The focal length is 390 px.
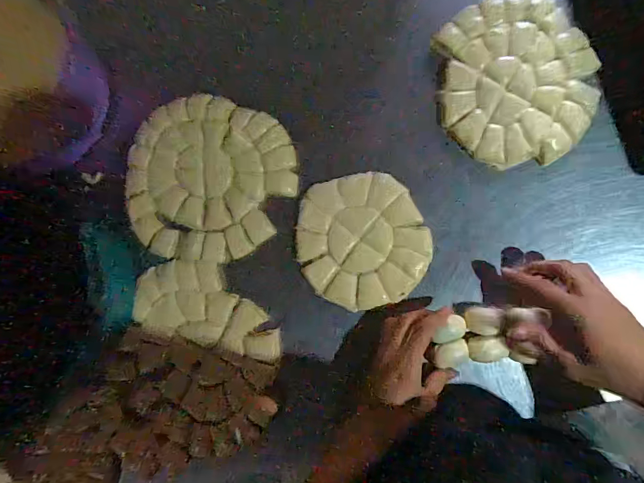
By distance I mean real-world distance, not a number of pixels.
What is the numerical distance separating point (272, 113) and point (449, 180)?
0.828 feet

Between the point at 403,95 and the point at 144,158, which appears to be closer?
the point at 403,95

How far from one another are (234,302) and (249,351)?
6.8cm

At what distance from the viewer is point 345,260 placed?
506 millimetres

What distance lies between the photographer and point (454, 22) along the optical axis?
0.497 m

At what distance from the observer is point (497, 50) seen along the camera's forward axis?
48.2 cm

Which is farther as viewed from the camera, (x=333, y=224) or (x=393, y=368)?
(x=333, y=224)

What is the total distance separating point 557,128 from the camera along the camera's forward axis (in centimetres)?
46.7

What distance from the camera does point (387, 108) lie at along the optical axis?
510mm

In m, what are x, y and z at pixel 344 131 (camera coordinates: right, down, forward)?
(0.030, -0.146, 0.521)

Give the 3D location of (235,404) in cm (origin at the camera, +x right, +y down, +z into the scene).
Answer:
(-11.1, 20.8, 50.3)

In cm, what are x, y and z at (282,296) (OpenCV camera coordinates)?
(-5.3, 7.4, 52.7)

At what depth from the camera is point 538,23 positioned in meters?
0.474

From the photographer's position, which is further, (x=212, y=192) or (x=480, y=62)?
(x=212, y=192)

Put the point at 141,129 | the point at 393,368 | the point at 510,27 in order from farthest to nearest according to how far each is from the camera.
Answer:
1. the point at 141,129
2. the point at 510,27
3. the point at 393,368

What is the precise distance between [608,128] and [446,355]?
331mm

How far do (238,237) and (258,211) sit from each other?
0.044 metres

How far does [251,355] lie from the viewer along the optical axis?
1.708 feet

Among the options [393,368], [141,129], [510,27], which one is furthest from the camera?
[141,129]

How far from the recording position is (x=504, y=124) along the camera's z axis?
475mm

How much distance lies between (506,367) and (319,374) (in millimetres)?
226

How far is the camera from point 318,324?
0.510 metres

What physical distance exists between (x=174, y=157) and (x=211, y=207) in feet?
0.308
